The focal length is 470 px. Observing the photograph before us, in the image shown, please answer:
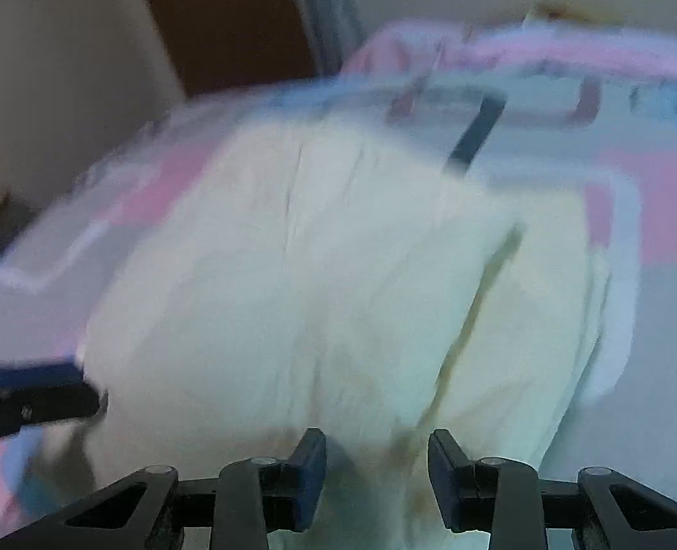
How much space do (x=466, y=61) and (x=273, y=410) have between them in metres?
0.698

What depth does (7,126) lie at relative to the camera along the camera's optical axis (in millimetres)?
1697

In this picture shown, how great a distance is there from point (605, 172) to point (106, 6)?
8.464 ft

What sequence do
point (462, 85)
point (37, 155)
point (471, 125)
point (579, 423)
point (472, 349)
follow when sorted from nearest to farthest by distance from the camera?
1. point (472, 349)
2. point (579, 423)
3. point (471, 125)
4. point (462, 85)
5. point (37, 155)

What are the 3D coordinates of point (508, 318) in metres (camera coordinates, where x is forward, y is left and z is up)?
(0.166, -0.062, -0.015)

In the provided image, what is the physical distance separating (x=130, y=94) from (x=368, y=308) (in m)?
2.620

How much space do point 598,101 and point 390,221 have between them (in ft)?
1.428

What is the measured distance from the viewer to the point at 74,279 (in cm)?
39.4

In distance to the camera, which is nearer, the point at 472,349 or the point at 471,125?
the point at 472,349

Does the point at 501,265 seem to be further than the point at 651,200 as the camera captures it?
No

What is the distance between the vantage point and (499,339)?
162 millimetres

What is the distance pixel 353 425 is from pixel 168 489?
76mm

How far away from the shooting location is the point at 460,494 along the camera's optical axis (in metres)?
0.089

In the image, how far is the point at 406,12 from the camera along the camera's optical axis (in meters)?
1.718

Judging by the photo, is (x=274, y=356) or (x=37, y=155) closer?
(x=274, y=356)

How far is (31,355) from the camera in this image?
32.4 cm

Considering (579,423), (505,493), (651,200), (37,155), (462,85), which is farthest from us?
(37,155)

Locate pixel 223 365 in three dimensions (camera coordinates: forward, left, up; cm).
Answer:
(17.3, 4.4, -3.3)

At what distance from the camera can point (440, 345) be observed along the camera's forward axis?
0.158 metres

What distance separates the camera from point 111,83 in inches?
85.52

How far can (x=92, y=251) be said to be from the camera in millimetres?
424

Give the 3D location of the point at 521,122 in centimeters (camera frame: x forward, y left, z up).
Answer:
(45.7, -18.7, 16.5)

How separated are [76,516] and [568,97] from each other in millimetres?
584
